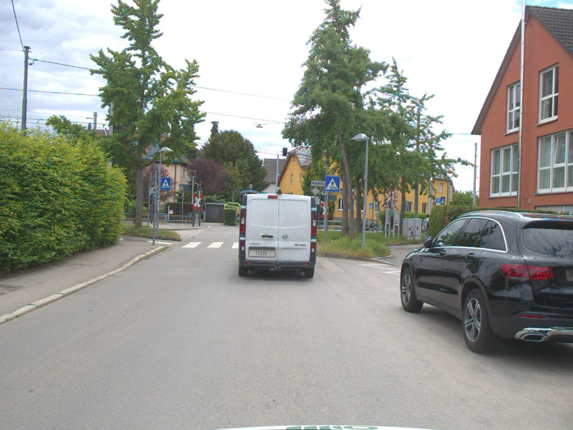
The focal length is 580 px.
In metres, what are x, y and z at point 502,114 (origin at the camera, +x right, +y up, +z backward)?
(10.09, 4.49, -26.72)

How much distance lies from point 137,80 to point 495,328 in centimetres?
2738

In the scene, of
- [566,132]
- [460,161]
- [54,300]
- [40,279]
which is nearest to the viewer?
[54,300]

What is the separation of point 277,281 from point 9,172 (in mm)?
6181

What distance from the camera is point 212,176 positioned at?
77613mm

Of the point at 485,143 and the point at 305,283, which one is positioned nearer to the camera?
the point at 305,283

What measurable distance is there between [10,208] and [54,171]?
2665 mm

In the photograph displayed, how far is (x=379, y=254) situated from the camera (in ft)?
66.3

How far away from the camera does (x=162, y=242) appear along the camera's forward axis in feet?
84.2

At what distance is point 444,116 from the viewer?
126 ft

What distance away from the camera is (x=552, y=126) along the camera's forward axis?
885 inches

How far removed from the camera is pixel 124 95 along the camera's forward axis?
30.3 metres

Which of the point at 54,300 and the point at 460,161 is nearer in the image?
the point at 54,300

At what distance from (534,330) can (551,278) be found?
0.56 meters

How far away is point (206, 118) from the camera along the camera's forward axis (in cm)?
3305

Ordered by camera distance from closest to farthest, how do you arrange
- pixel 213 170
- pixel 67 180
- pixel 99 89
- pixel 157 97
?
pixel 67 180 < pixel 99 89 < pixel 157 97 < pixel 213 170

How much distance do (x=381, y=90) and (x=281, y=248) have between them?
83.9 feet

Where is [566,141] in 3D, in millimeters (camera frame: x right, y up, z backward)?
(10627, 2668, -21633)

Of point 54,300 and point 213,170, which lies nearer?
point 54,300

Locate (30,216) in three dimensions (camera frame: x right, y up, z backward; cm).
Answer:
(-584, -3, -1338)

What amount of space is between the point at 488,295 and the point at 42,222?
10471mm

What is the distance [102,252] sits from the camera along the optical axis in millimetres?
18520

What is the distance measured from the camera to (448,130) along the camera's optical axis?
40491 mm
